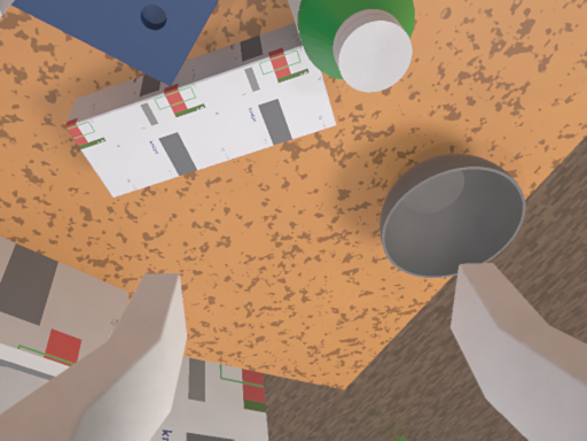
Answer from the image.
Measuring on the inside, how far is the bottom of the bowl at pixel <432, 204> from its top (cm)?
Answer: 4.5
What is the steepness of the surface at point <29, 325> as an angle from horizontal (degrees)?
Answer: 90
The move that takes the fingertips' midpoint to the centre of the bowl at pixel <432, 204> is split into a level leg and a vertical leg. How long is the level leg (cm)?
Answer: 19.2
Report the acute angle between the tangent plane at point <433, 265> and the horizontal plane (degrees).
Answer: 80
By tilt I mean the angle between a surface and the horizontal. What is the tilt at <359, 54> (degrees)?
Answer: 0
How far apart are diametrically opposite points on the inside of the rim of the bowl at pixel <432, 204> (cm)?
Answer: 9.6
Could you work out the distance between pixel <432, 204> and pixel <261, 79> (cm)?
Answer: 18.4
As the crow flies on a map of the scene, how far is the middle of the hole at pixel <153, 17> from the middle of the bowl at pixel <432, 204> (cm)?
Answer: 23.6
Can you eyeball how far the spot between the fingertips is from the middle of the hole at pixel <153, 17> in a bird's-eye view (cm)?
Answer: 5.1
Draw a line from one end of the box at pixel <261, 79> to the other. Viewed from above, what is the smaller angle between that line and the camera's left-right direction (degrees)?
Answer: 17
